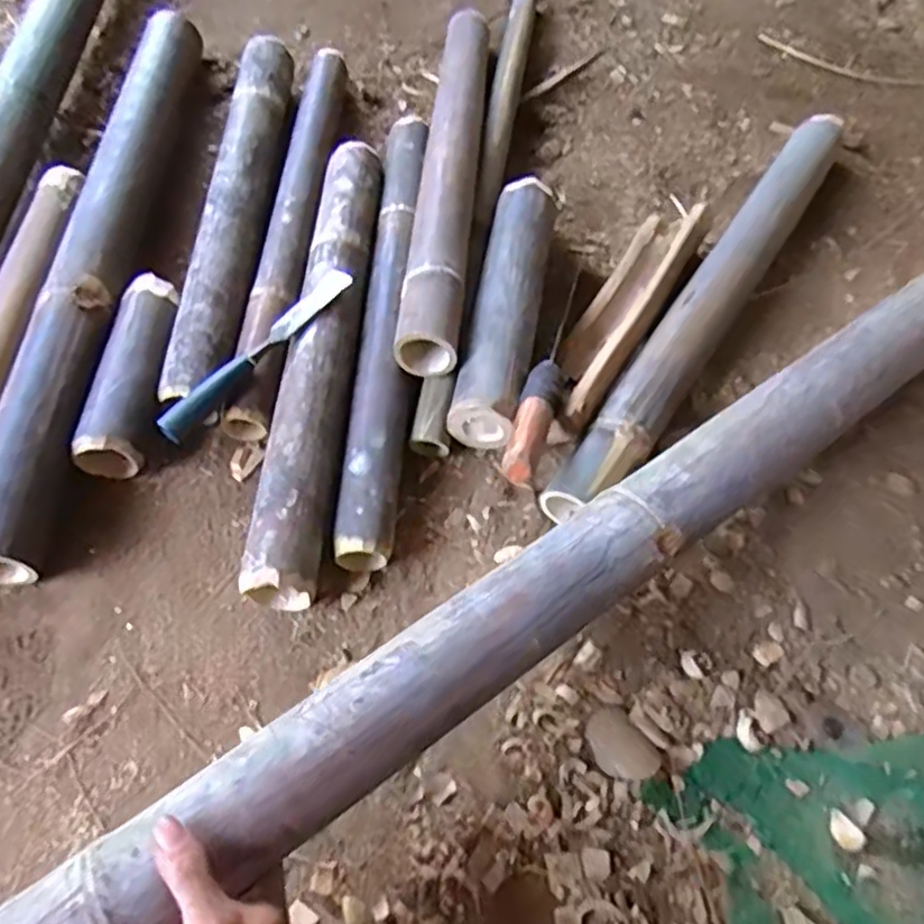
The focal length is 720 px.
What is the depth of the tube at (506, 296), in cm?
72.9
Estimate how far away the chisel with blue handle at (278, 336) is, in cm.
67.2
